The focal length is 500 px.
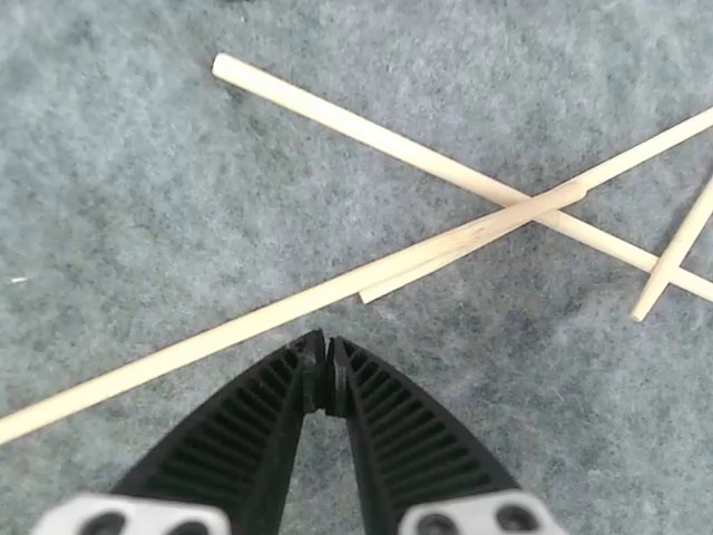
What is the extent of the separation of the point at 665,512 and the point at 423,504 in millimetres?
148

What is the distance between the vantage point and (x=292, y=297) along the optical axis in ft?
0.452

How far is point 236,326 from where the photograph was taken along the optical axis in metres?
0.134

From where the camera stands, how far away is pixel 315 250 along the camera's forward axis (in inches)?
5.50

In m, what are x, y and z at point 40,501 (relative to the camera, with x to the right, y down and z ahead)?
(-0.081, 0.058, 0.124)

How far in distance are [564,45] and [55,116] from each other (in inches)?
5.72

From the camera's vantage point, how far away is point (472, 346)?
0.153 metres

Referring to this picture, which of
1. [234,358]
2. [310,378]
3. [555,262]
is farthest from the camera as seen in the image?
[555,262]

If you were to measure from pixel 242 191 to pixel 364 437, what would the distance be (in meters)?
0.073

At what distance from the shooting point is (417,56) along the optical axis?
146 mm

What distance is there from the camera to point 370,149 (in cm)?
14.3

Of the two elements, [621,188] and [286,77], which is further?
[621,188]

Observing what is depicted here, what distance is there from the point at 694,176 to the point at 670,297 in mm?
42

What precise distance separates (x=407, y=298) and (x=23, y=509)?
0.368ft

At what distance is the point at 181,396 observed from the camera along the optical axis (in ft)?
0.434

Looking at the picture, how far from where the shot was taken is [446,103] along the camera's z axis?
0.488 feet

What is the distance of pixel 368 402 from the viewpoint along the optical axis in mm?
104

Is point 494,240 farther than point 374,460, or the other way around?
point 494,240

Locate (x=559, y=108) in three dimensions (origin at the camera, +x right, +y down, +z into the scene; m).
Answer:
(0.060, -0.050, 0.159)

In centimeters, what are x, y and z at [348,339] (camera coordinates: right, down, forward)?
(-0.6, 2.0, 14.3)

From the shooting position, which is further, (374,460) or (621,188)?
(621,188)

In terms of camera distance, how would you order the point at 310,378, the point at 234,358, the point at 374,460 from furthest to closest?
the point at 234,358 → the point at 310,378 → the point at 374,460

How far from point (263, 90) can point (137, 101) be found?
3.1 centimetres
